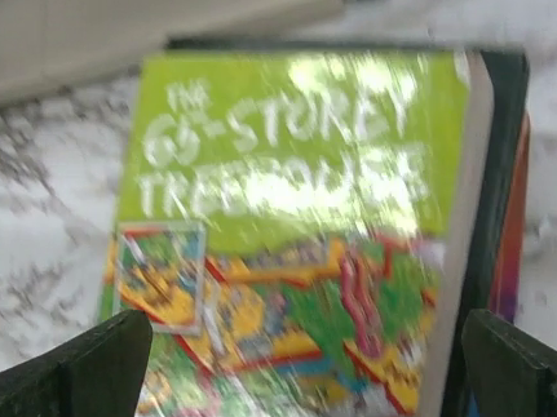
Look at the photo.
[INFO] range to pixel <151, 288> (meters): 0.206
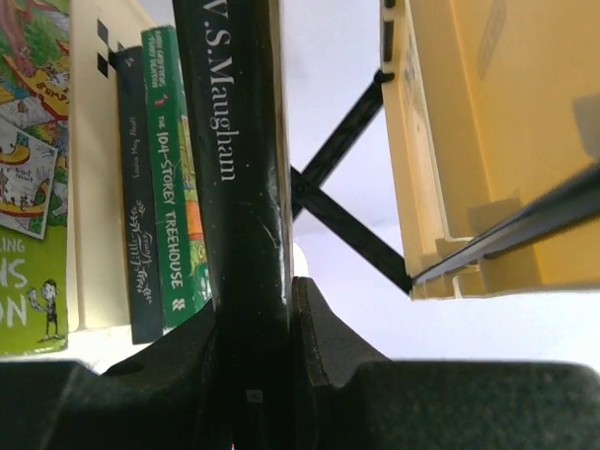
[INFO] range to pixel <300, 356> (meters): 0.081
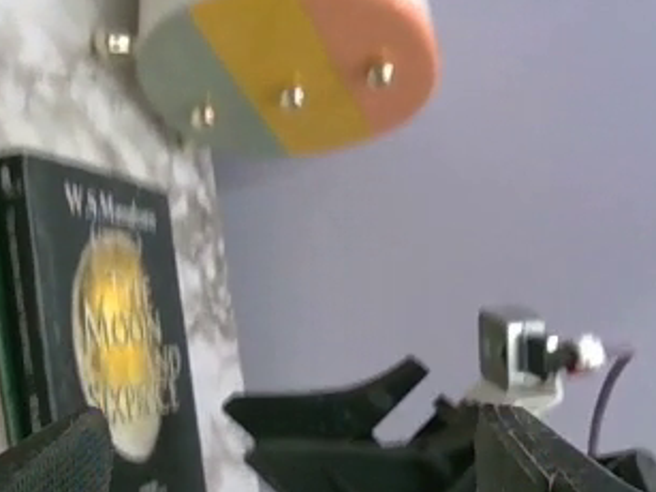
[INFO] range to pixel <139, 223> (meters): 0.482
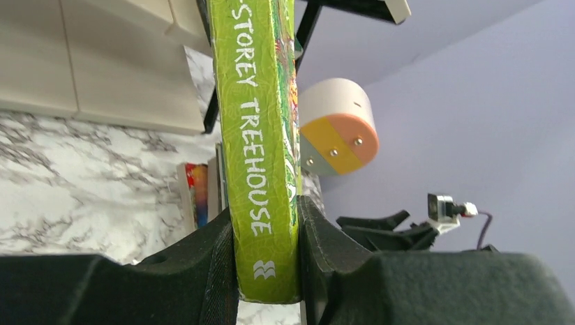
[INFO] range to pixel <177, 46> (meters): 0.621
